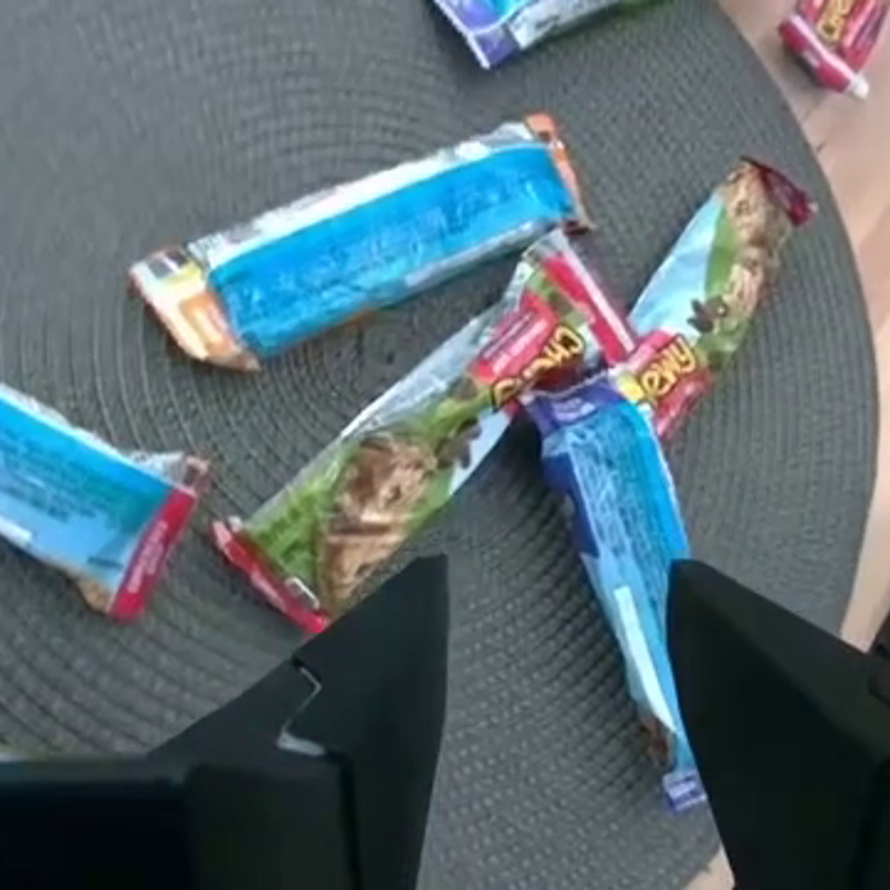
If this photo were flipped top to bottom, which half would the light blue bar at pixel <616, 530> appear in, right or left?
Right.
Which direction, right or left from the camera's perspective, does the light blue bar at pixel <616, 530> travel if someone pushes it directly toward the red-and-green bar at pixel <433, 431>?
Left.
